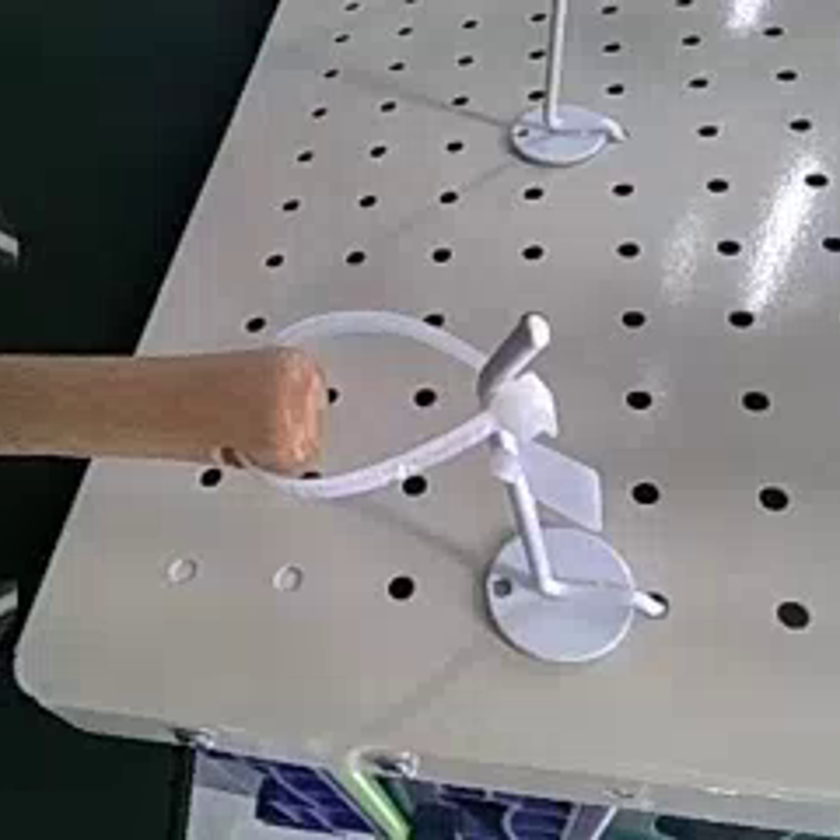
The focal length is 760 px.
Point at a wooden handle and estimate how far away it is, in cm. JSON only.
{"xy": [197, 411], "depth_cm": 11.4}
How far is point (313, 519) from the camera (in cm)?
20.1
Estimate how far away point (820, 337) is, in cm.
20.4
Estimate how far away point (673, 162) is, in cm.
25.4
